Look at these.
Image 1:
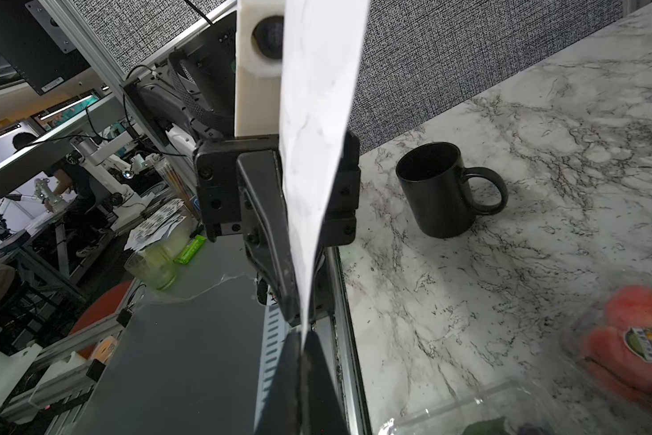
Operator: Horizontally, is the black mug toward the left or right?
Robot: right
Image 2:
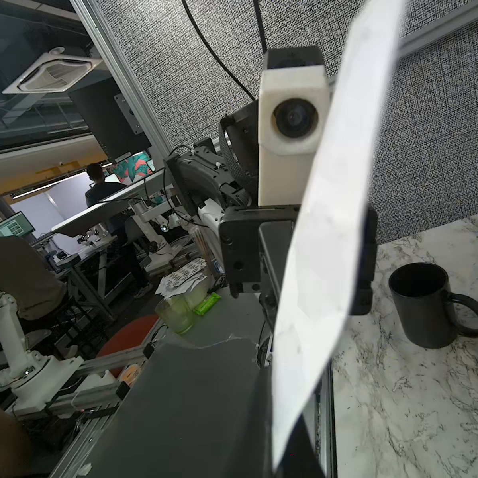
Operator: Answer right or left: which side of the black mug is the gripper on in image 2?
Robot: left
